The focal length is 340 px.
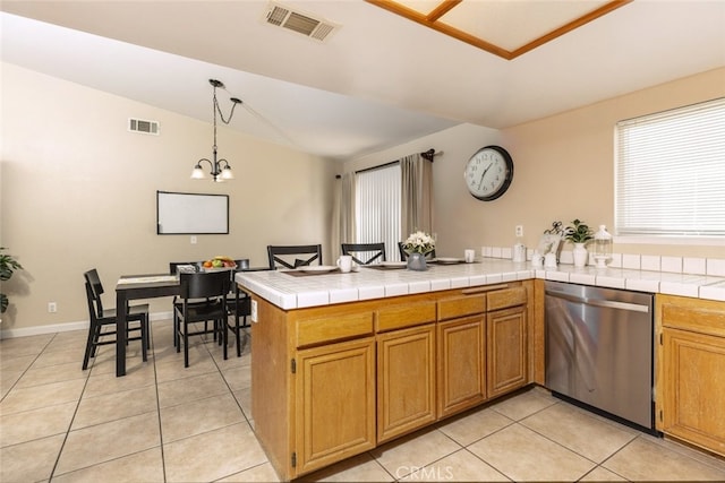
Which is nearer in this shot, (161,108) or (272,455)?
(272,455)

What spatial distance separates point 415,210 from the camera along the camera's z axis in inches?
172

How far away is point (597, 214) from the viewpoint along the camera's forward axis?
273cm

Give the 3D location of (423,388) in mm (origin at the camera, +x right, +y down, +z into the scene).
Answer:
(342, 832, 1943)

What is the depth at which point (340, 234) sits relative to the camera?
6141 mm

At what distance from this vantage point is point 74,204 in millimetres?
4371

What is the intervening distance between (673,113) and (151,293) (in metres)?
4.40

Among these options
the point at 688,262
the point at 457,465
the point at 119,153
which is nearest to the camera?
the point at 457,465

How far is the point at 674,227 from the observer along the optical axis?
2373 millimetres

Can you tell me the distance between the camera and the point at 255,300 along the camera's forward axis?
194cm

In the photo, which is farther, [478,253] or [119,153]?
[119,153]

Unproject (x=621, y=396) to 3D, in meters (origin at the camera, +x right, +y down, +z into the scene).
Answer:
(1.58, 0.95, 2.11)

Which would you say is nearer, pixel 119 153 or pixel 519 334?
pixel 519 334

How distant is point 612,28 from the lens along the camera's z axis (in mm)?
1840

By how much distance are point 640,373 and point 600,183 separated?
4.70 ft

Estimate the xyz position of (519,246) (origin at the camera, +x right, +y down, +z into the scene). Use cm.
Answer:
(143, 4, 313)

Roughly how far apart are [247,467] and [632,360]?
227 cm

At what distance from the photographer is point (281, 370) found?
5.29 feet

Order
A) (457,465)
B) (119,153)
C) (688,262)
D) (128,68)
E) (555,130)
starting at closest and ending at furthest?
(457,465) < (688,262) < (555,130) < (128,68) < (119,153)

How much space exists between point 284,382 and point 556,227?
2.60 meters

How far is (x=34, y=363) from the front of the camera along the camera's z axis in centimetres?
325

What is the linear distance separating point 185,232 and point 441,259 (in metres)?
3.80

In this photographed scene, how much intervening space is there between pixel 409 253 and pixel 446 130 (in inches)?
86.3
